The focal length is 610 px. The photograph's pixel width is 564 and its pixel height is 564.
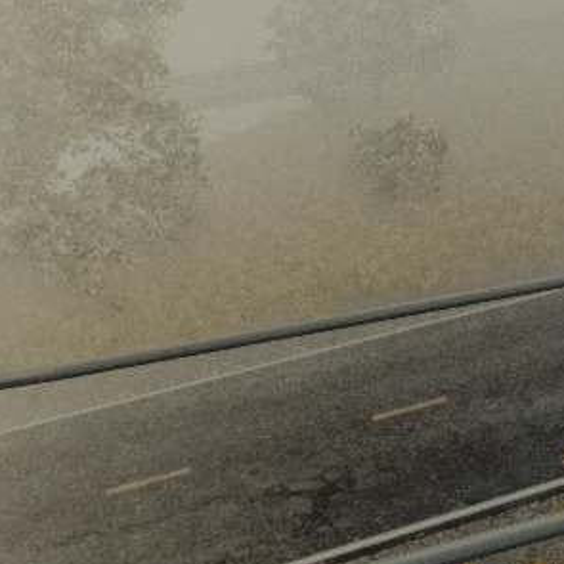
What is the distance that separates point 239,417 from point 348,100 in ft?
85.7

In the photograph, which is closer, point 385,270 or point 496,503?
point 496,503

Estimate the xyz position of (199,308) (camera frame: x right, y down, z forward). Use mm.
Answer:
(-3016, 1125, 23267)

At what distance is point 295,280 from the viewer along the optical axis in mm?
23728

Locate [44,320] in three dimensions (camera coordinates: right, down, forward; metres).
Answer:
(-8.72, 1.58, 23.53)

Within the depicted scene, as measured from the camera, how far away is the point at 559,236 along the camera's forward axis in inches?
941

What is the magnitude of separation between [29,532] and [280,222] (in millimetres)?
16375

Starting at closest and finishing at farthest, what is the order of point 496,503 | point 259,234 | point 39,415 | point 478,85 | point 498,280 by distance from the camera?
point 496,503 → point 39,415 → point 498,280 → point 259,234 → point 478,85

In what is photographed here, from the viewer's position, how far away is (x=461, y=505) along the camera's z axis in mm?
13989

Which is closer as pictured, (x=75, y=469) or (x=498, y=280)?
(x=75, y=469)

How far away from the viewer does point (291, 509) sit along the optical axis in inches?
573

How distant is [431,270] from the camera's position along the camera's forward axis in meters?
23.1

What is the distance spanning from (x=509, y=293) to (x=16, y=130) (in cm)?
2284

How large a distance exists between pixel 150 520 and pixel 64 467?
3429mm

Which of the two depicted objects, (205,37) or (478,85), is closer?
(478,85)

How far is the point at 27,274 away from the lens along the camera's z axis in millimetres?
26656

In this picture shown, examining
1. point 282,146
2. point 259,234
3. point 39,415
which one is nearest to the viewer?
point 39,415

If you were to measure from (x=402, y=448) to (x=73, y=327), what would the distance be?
42.9 ft

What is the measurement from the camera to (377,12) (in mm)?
32084

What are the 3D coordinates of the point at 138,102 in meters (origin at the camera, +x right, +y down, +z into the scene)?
(-4.19, -5.16, 19.74)

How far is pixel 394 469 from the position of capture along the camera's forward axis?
15.1m

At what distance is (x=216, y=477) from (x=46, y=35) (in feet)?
42.1
